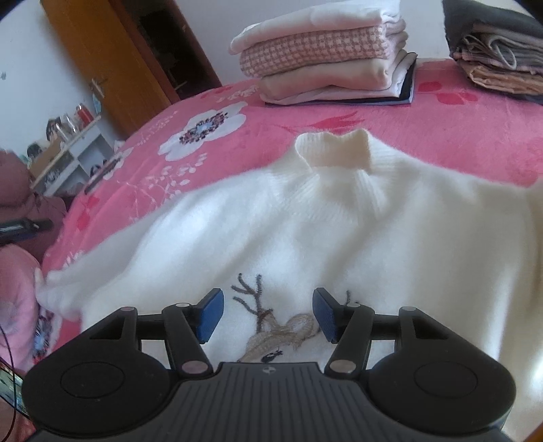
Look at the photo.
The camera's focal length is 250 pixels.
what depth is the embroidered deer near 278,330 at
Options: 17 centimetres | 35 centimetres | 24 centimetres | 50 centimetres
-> 17 centimetres
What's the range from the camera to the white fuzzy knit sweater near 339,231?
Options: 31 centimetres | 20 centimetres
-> 20 centimetres
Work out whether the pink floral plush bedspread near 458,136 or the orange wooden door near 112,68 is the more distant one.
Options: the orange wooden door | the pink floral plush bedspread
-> the orange wooden door
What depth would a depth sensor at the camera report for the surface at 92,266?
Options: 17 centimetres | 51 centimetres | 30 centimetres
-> 30 centimetres
